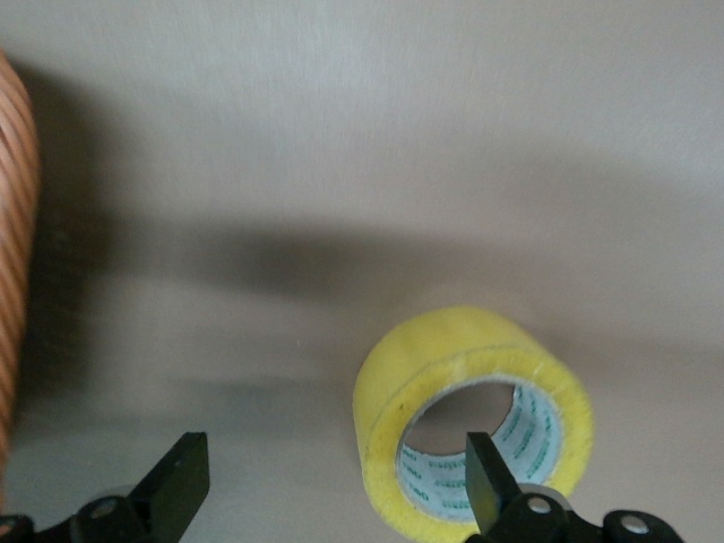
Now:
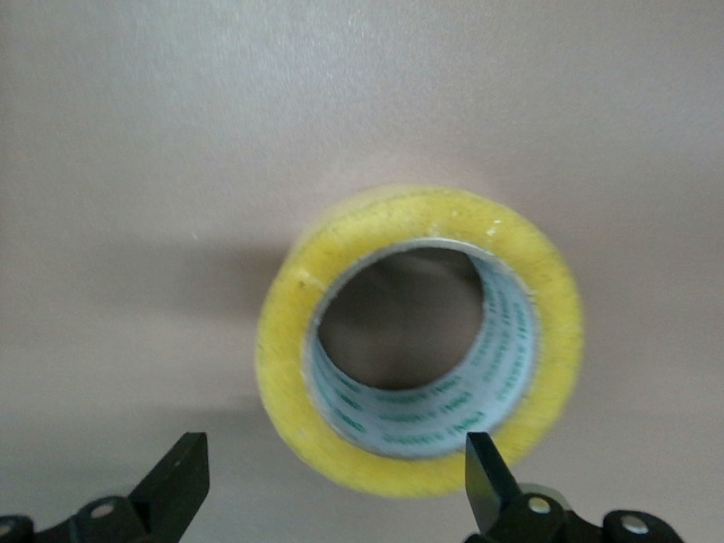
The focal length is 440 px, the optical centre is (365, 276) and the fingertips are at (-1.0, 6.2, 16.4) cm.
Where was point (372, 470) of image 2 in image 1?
[435, 530]
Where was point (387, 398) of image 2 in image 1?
[437, 464]
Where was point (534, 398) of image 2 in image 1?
[555, 480]
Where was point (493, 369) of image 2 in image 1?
[523, 450]
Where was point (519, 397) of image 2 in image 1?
[544, 479]
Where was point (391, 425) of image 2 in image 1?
[445, 491]
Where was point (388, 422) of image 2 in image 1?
[442, 488]
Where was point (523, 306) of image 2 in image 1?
[552, 417]
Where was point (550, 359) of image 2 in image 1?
[569, 454]
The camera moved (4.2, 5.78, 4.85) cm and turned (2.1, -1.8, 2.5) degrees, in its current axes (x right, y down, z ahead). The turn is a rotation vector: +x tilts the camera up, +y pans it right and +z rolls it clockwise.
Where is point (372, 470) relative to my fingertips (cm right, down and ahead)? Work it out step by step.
In image 1: (435, 530)
Lens distortion: small
Without the rotation = (435, 530) rotated by (-2.1, 1.8, -2.5) degrees = (463, 550)
Shift in x = 463 - 372 = 91 px
Pixels from centre = 463 - 365 = 98 px
Depth = (focal length * move right - pixels from centre * move ahead) / shift = (440 * 4.2 - 98 * 4.85) / 91 = (1848 - 475.3) / 91 = 1372.7 / 91 = 15.1 cm
Right of the camera = (x - centre x) * depth / focal length = (372 - 365) * 15.1 / 440 = 0.2 cm
Down from the camera = (y - centre y) * depth / focal length = (470 - 276) * 15.1 / 440 = 6.7 cm
Offset = (right, down, depth) - fingertips = (0.2, 6.7, 15.1) - (-1.0, 6.2, 16.4) = (1.2, 0.5, -1.3) cm
If I closed now, would that point be between the fingertips? yes
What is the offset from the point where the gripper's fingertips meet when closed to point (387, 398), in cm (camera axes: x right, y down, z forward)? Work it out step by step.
In image 1: (437, 464)
Lens distortion: small
Without the rotation = (437, 464) rotated by (-2.1, 1.8, -2.5) degrees = (461, 481)
Shift in y = 481 - 398 = 83 px
Pixels from centre = 481 - 276 = 205 px
Depth = (focal length * move down - pixels from centre * move ahead) / shift = (440 * 5.78 - 205 * 4.85) / 83 = (2543.2 - 994.25) / 83 = 1548.95 / 83 = 18.7 cm
Right of the camera = (x - centre x) * depth / focal length = (387 - 365) * 18.7 / 440 = 0.9 cm
Down from the camera = (y - centre y) * depth / focal length = (398 - 276) * 18.7 / 440 = 5.2 cm
Offset = (right, down, depth) - fingertips = (0.9, 5.2, 18.7) - (-1.0, 6.2, 16.4) = (1.9, -1.0, 2.3) cm
If I closed now, would that point be between the fingertips? no
